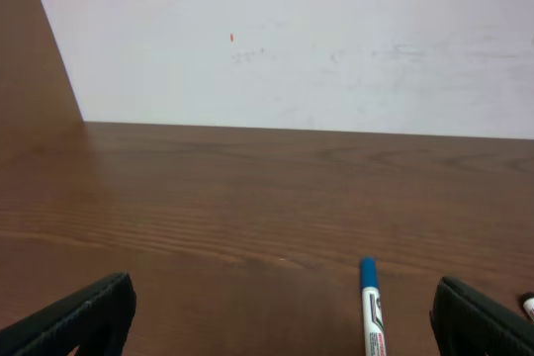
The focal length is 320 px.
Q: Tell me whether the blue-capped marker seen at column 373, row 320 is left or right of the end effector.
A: Should be right.
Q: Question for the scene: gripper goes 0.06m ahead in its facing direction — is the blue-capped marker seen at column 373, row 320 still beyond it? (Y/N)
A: Y
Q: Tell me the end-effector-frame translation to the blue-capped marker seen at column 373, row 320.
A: It's 0.073m right, 0.138m down and 0.105m forward.
